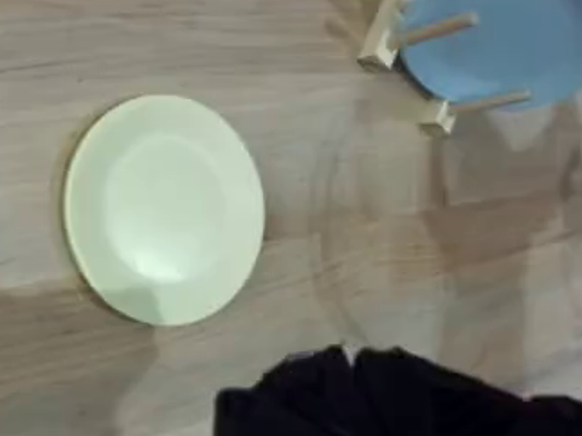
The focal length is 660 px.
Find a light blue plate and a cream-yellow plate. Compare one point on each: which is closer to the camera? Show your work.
Light blue plate: at (539, 47), depth ≈ 37.0 cm
Cream-yellow plate: at (163, 184), depth ≈ 33.2 cm
Comparison: 33.2 < 37.0
Closer to the camera: cream-yellow plate
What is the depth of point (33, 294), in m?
0.303
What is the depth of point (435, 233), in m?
0.457
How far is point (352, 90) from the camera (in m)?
0.402
